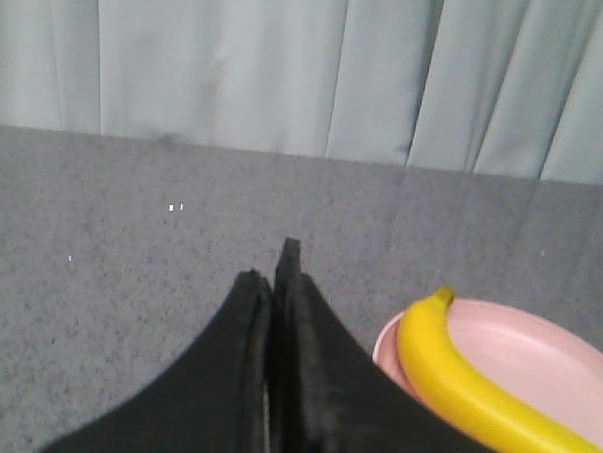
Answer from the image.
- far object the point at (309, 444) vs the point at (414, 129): The point at (414, 129).
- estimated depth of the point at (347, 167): 781 mm.
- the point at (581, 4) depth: 694 mm.
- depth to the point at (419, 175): 785 mm.
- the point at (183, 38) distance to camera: 709 mm.
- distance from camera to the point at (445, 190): 753 mm.
